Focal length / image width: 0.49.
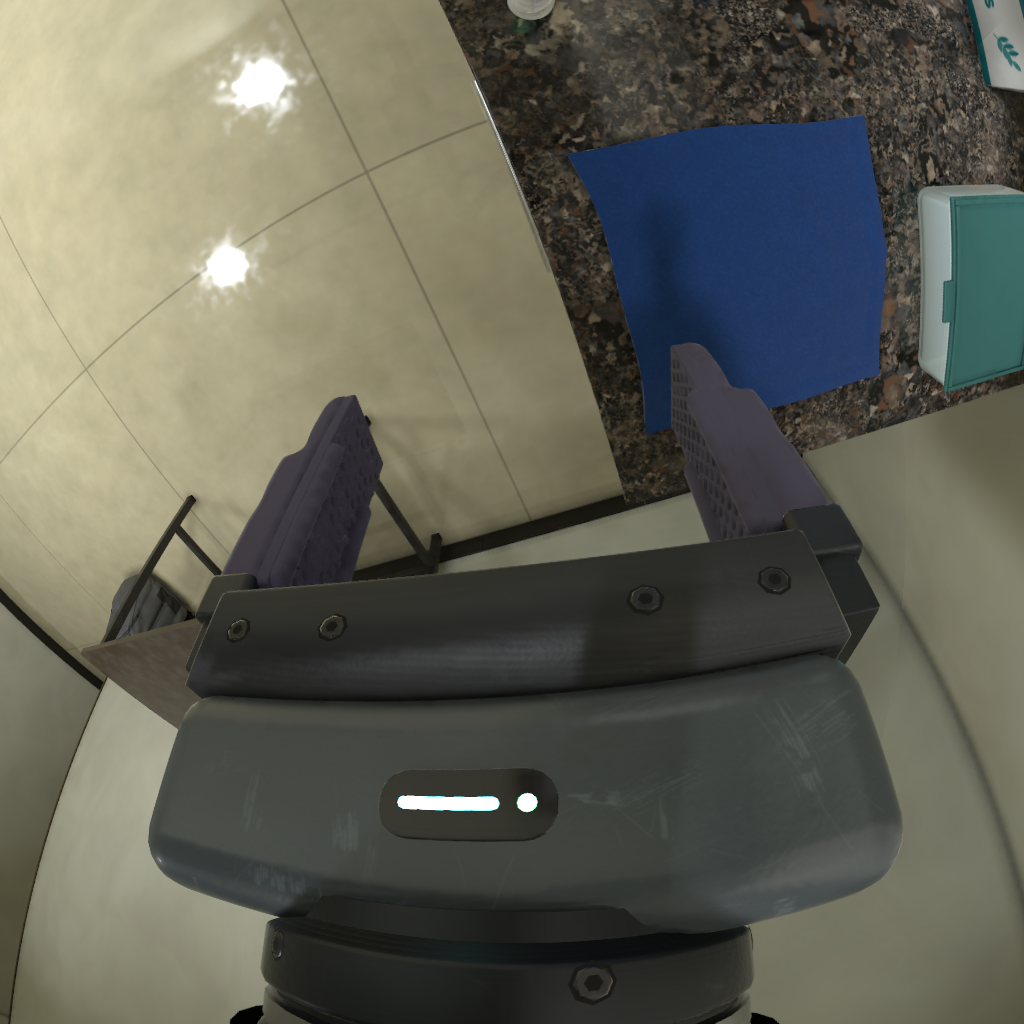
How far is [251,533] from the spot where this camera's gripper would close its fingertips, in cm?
8.5

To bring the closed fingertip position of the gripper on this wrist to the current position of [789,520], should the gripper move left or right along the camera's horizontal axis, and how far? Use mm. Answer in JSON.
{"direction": "right", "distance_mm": 47}

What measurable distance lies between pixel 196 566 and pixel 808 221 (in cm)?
228.4

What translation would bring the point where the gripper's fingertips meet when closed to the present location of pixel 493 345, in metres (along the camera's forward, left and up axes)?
(1.161, 0.051, 0.419)

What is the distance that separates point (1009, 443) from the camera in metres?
0.491

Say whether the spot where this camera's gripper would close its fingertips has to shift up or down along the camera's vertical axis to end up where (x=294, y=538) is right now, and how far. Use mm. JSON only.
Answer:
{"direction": "down", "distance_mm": 38}

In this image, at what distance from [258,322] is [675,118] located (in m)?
1.297

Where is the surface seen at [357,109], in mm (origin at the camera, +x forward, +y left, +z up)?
(881, 366, 954)

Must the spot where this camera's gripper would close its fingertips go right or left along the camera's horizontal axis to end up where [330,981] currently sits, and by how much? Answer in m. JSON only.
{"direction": "left", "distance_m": 0.017}

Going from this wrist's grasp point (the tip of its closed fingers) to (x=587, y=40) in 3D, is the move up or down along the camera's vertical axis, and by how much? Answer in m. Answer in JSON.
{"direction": "up", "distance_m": 0.289}

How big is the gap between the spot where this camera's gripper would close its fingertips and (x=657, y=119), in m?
0.292

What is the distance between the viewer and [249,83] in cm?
79.2

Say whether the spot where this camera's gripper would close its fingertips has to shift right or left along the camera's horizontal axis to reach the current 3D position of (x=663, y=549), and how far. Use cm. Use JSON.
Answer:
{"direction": "right", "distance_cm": 2.0}

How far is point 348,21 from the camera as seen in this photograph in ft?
2.370

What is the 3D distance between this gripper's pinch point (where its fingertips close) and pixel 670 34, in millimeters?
328

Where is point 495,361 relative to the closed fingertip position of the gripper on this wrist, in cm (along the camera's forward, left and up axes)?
(119.2, 4.7, 38.3)

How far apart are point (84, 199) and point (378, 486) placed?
1.332 metres

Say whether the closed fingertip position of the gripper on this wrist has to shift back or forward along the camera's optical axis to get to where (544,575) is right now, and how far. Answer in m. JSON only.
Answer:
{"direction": "back", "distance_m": 0.082}

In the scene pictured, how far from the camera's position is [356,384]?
54.06 inches

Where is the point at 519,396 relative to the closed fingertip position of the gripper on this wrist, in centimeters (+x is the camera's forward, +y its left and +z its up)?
(126.4, -2.0, 29.9)
